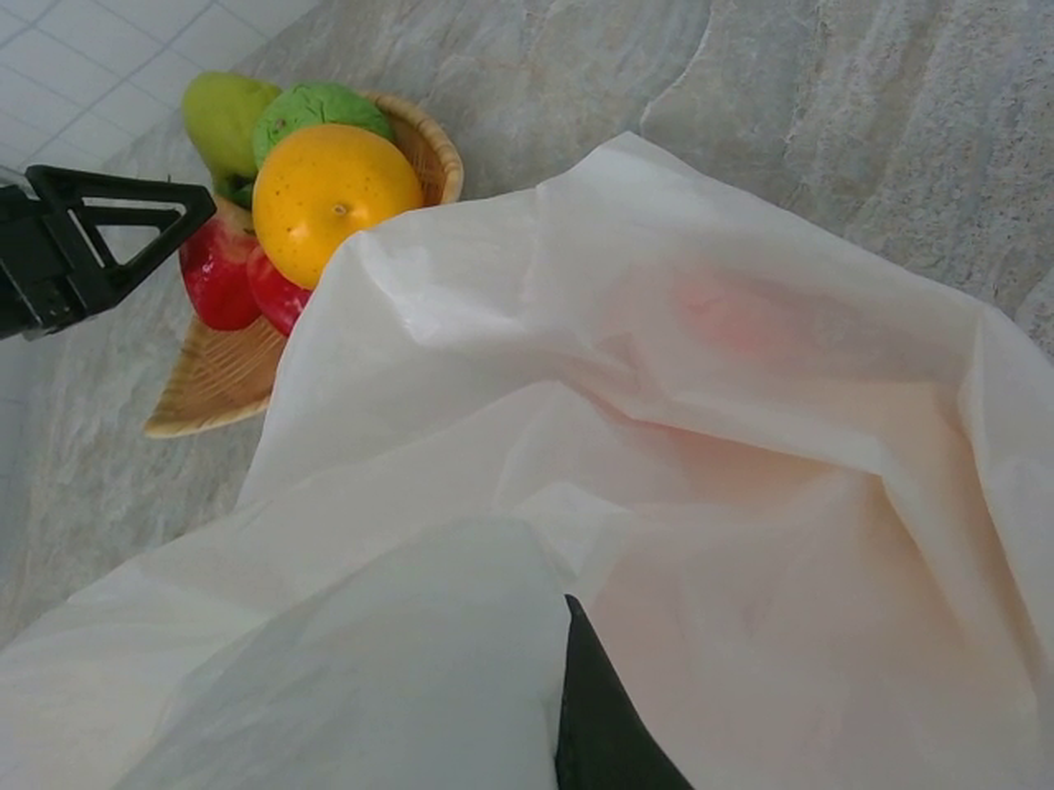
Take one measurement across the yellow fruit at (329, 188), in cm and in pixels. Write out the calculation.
Physical size ≈ 7.2 cm
Opposite edges: (260, 242), (390, 143)
Apparent size = sqrt((390 - 260)^2 + (242 - 143)^2) = 163 px
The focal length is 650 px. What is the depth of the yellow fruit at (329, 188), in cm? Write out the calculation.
Depth = focal length * physical size / apparent size = 650 * 7.2 / 163 = 28.7 cm
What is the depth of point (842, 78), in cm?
24.0
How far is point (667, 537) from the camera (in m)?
0.21
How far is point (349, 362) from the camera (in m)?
0.21
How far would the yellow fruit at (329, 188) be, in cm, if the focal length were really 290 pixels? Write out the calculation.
Depth = focal length * physical size / apparent size = 290 * 7.2 / 163 = 12.8 cm
